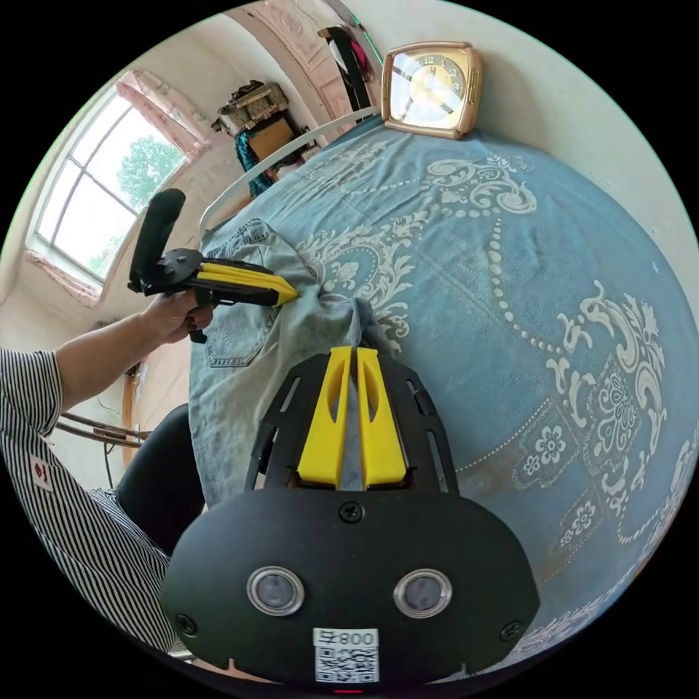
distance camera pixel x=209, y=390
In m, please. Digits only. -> 0.32
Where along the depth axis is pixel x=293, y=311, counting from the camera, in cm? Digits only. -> 29
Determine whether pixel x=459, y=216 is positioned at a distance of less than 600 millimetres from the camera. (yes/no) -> yes
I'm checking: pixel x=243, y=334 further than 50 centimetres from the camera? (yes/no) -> no
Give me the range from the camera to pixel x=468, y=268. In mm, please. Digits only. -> 248
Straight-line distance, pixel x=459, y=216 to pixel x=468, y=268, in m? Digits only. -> 0.12
